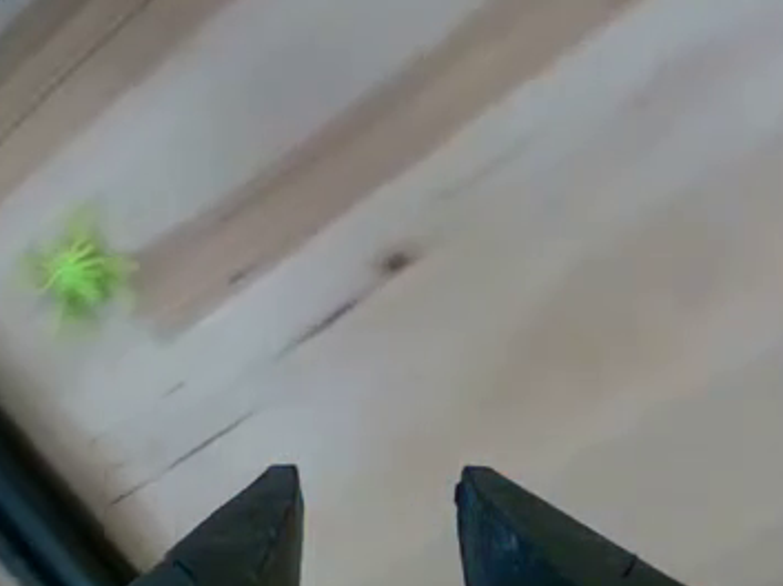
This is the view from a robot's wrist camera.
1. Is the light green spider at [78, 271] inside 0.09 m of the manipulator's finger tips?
no
